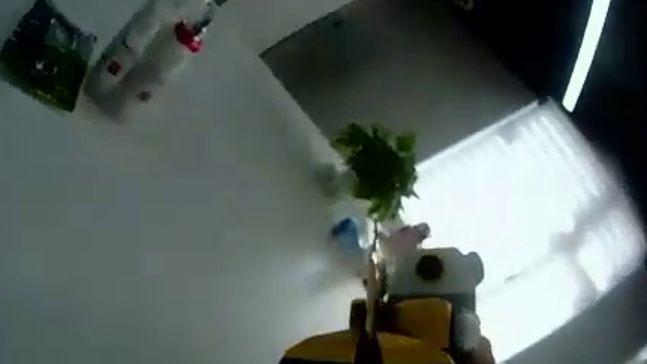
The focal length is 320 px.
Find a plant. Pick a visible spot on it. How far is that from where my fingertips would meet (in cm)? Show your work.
Where the fingertips would meet: at (364, 310), depth: about 12.4 cm
Plant: at (381, 162), depth: about 114.9 cm
Forward = object depth - fingertip depth = 114.9 - 12.4 = 102.5 cm
Right of the fingertips: about 3.9 cm
Down from the fingertips: about -14.1 cm
Straight-line distance = sqrt(forward^2 + right^2 + down^2) = sqrt(102.5^2 + 3.9^2 + (-14.1)^2) = 103.5 cm
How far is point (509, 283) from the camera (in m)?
2.18
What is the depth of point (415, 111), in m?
2.77
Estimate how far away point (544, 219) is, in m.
2.27
